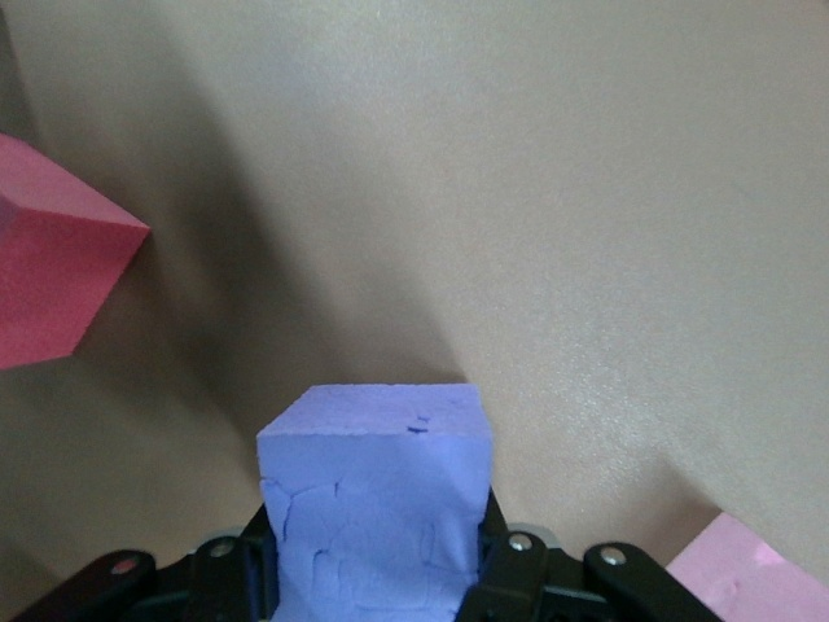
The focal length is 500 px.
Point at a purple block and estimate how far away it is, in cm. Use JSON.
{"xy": [376, 469], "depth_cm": 12.0}
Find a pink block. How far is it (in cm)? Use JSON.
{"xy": [68, 240], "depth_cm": 15.2}
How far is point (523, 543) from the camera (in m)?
0.11
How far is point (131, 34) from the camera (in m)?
0.18
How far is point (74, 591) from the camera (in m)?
0.10
